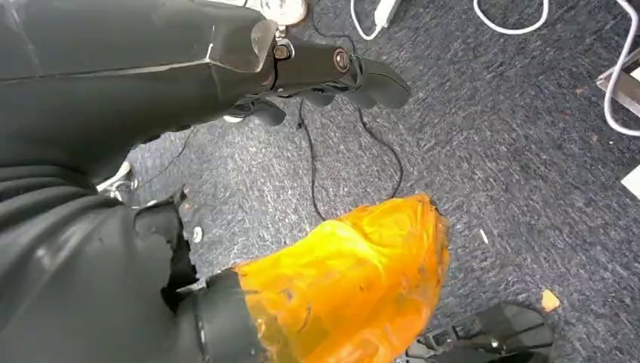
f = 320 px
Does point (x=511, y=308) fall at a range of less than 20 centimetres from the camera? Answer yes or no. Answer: No.
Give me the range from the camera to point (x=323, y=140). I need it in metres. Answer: Around 0.83 metres.
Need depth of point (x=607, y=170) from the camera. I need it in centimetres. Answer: The depth is 51 centimetres.
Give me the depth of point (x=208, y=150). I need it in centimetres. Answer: Close to 108 centimetres.
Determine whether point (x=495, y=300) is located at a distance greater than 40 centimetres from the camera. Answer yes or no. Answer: Yes.
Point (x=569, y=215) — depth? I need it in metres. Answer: About 0.53 metres from the camera.
